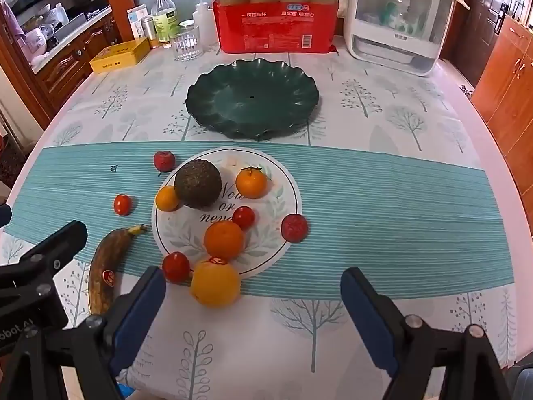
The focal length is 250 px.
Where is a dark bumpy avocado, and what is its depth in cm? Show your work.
Position in the image: (199, 182)
Endpoints: (197, 159), (197, 208)
Size in the image = 208 - 159 = 49 px
True size ≈ 6.1 cm
Depth = focal length * true size / size in the image = 250 * 6.1 / 49 = 31.1 cm
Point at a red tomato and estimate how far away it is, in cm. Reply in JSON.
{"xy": [176, 267], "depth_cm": 26.6}
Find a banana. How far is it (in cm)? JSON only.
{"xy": [110, 250], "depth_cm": 27.5}
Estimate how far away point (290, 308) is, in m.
0.259
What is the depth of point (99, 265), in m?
0.261
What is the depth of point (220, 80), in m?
0.469
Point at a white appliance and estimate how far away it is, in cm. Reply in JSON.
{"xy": [386, 17], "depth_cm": 44.5}
